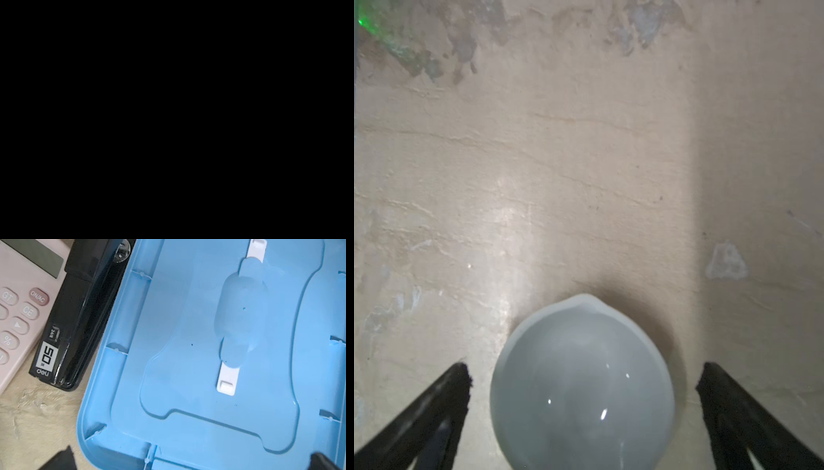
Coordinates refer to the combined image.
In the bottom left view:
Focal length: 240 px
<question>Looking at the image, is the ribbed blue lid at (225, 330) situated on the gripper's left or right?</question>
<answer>Right.</answer>
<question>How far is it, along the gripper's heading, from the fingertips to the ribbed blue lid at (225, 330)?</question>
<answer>About 15.7cm.</answer>
